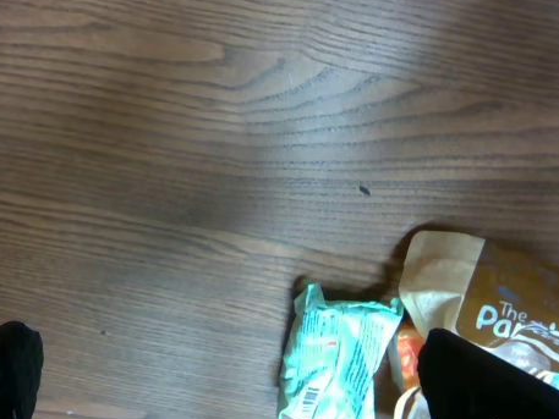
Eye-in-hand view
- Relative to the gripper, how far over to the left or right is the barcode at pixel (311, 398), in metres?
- 0.062 metres right.
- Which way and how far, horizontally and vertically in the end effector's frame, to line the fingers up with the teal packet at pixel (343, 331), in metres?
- The alignment correction needed for the teal packet at pixel (343, 331) in the gripper's own frame is 0.078 metres right and 0.120 metres down.
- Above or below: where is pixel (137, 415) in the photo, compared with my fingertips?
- Pixel (137, 415) appears below the fingertips in the photo.
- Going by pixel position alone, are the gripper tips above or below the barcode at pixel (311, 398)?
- In the shot, the gripper tips are above the barcode at pixel (311, 398).
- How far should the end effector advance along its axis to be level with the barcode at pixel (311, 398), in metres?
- Estimated 0.125 metres.
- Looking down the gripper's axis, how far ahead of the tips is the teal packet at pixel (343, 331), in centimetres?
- The teal packet at pixel (343, 331) is 13.1 centimetres ahead.
